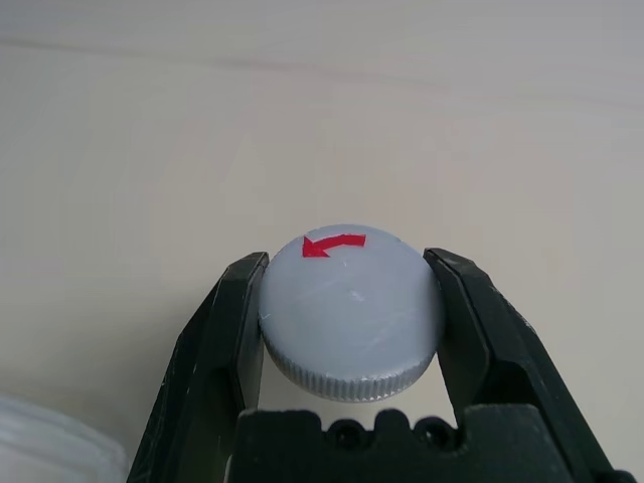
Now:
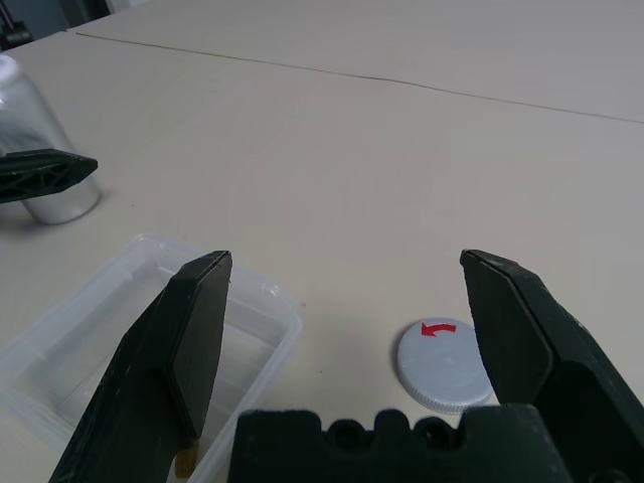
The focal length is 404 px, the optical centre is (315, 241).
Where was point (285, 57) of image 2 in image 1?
[133, 45]
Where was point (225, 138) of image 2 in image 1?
[52, 157]
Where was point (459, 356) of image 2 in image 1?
hidden
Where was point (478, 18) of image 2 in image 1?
out of view
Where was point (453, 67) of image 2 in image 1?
[328, 44]
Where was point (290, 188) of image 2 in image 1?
[136, 218]
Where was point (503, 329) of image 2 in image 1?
on the gripper
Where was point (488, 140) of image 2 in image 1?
[372, 126]
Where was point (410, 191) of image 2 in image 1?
[286, 203]
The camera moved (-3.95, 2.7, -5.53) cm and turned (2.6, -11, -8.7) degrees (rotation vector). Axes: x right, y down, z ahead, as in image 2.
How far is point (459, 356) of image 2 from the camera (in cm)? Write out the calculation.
Same point in image 1: hidden, so can't triangulate
Depth: about 20.5 cm
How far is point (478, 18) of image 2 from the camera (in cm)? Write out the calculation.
Same point in image 1: out of view, so can't triangulate
Depth: about 61.4 cm
